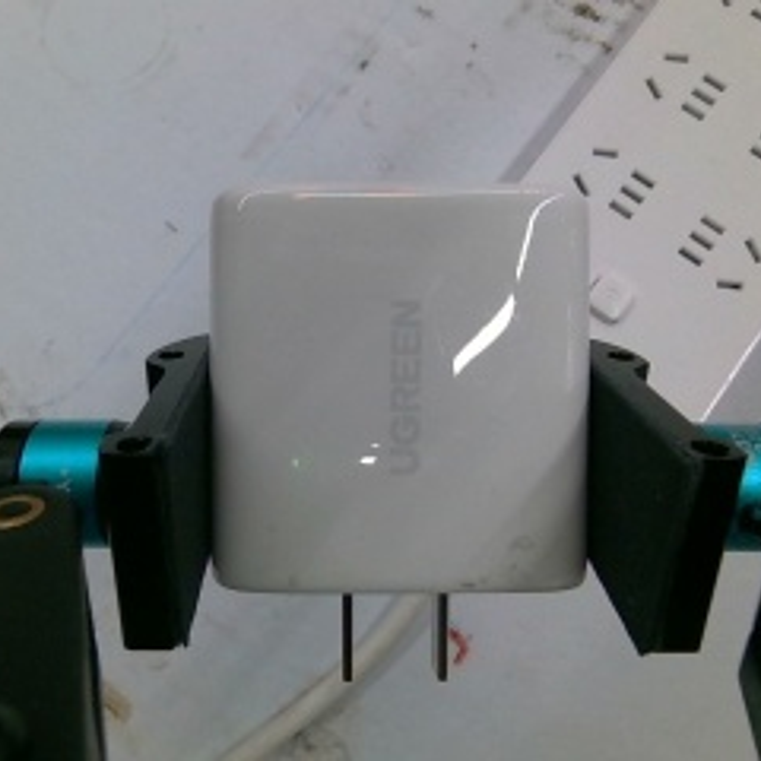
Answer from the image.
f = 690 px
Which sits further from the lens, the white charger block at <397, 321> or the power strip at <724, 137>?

the power strip

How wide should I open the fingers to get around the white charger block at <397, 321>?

around 4.9 cm

